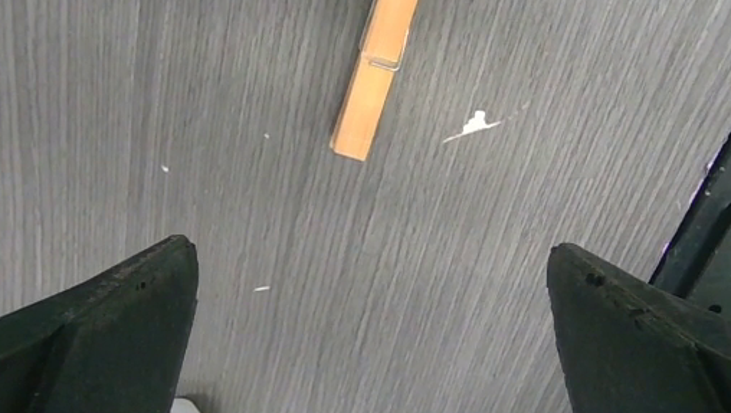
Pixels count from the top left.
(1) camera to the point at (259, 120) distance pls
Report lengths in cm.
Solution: Roughly 24.5 centimetres from the viewpoint.
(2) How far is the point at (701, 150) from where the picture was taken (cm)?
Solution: I'd say 24.5 centimetres.
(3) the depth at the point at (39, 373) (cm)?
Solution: It's roughly 8.3 centimetres from the lens.
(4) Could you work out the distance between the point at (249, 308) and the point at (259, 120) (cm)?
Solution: The distance is about 9.4 centimetres.
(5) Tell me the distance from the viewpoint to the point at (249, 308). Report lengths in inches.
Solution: 11.5 inches.
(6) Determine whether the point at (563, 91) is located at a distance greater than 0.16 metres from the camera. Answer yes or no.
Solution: Yes
